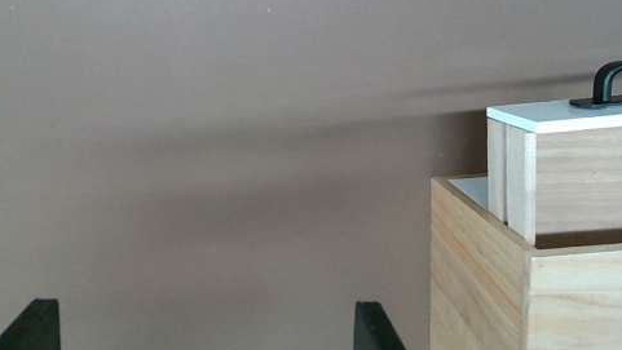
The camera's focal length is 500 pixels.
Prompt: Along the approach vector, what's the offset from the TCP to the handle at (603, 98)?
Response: Looks like 10.5 inches.

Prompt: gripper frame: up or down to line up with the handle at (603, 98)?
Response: It's up in the gripper's frame.

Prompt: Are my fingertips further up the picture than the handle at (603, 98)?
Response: No.

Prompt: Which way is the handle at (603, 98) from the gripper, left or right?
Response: That's right.

